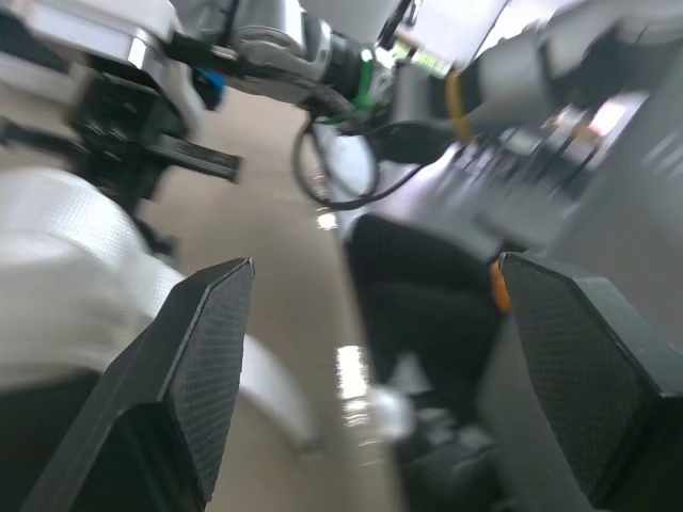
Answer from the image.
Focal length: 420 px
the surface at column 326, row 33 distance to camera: 28.9 centimetres
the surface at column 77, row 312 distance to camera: 11.7 centimetres
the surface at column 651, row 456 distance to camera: 5.9 centimetres
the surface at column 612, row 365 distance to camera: 6.4 centimetres
